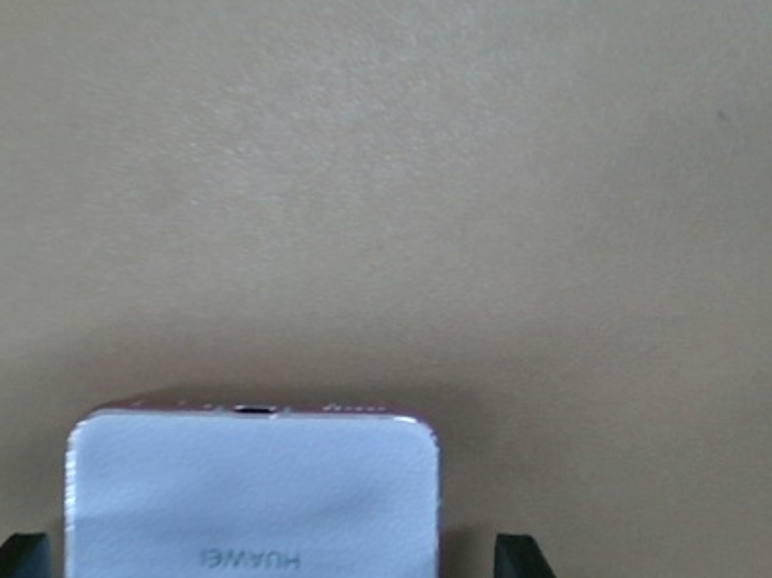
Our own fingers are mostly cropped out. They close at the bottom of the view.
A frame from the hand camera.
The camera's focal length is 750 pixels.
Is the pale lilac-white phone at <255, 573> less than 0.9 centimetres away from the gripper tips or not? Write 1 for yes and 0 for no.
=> 0
